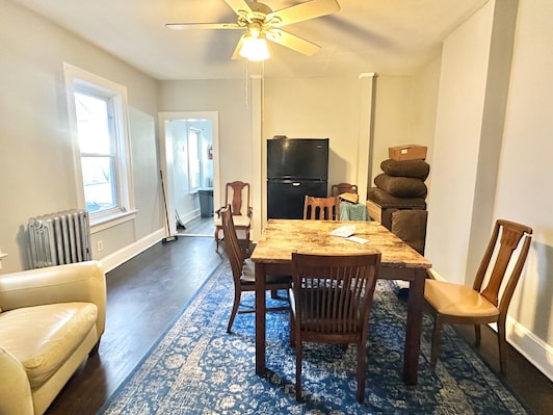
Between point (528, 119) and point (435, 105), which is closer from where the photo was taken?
point (528, 119)

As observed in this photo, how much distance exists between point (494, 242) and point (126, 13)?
10.8ft

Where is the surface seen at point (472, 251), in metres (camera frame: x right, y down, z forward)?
(1.66, 0.36, 2.44)

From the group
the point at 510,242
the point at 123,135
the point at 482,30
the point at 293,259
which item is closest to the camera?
the point at 293,259

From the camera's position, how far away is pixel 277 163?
160 inches

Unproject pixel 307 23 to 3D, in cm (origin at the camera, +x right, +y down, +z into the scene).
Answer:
(27, -163, 244)

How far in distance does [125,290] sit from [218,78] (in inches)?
128

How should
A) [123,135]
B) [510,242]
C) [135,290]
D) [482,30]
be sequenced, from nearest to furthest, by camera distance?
[510,242], [482,30], [135,290], [123,135]

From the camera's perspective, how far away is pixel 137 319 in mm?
2416

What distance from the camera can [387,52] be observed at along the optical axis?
318 cm

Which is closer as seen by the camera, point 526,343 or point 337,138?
point 526,343

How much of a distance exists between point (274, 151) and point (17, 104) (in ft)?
8.97

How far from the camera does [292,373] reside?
1.83m

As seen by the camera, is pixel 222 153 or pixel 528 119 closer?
pixel 528 119

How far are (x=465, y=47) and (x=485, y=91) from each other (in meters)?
0.57

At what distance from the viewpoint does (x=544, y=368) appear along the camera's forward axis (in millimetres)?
1851

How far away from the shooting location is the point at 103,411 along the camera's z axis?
155cm

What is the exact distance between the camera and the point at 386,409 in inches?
62.5

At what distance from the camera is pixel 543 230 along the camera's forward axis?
1863 mm

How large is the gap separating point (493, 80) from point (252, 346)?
2685 mm

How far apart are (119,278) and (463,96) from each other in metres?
3.92

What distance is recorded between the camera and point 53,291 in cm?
179

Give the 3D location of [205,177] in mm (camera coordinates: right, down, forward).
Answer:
(-1871, -806, 7412)
